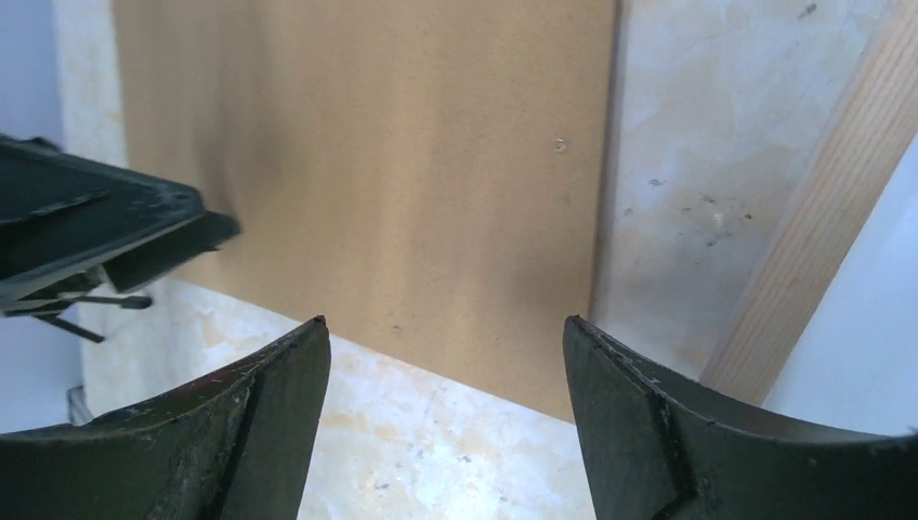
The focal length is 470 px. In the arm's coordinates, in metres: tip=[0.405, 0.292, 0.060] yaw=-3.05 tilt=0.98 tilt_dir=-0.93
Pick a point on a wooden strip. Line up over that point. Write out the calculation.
Wooden strip: at (855, 161)
Spot straight below the gripper: (511, 309)
Error right in the image ≈ 0.099 m
Error up in the image ≈ 0.048 m
Image right, in the arm's axes = (cos(yaw), sin(yaw)) = (cos(-3.05), sin(-3.05)) = (-0.996, -0.091)
Image up, in the arm's axes = (-sin(yaw), cos(yaw)) = (0.091, -0.996)
Move = error right * image right + error up * image up = 0.099 * (-0.996, -0.091) + 0.048 * (0.091, -0.996) = (-0.094, -0.057) m
Target = tip + move = (0.405, 0.292) + (-0.094, -0.057) = (0.311, 0.235) m
Distance to move = sqrt((-0.094)^2 + (-0.057)^2) = 0.110 m
Lined up before moving (within 0.02 m)? 0.110 >= 0.02, so no
